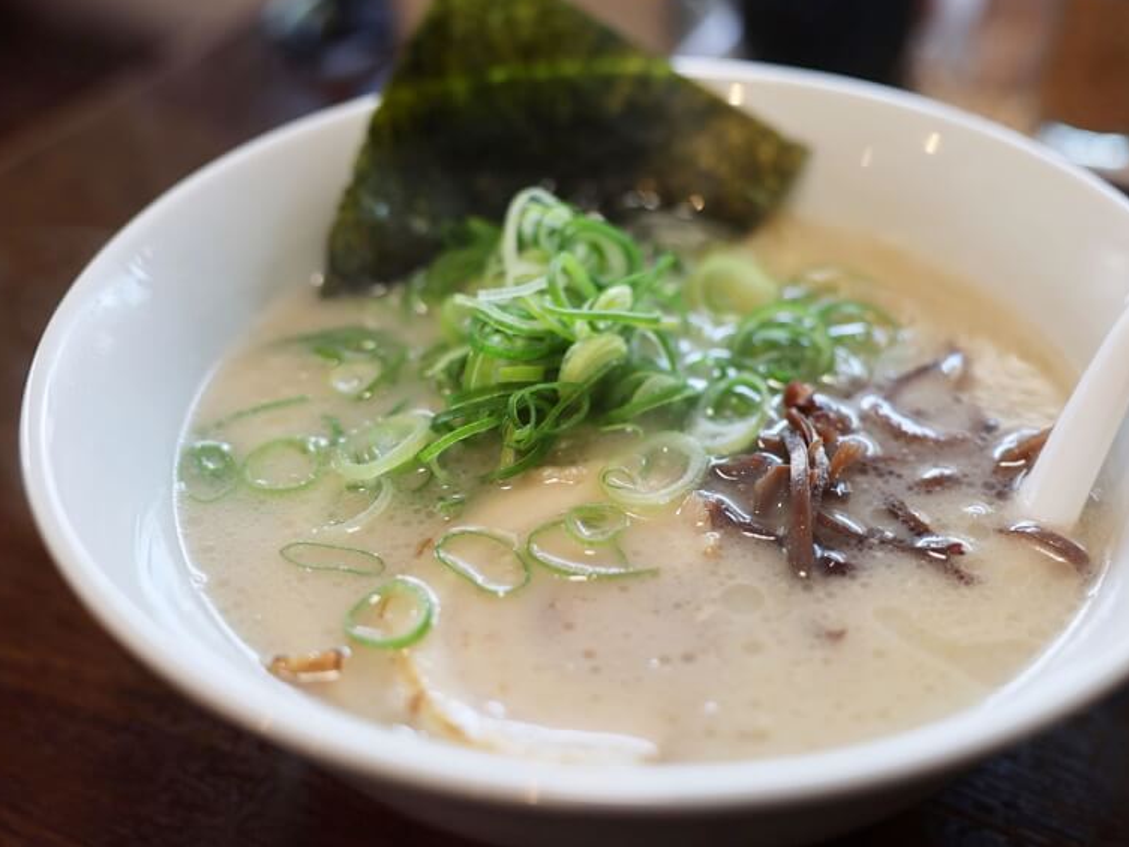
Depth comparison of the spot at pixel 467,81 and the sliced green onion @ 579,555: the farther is the spot at pixel 467,81.
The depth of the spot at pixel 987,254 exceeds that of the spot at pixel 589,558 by 2.7 in.
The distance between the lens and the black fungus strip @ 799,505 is 13.5 in.
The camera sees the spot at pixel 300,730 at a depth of 10.6 in.
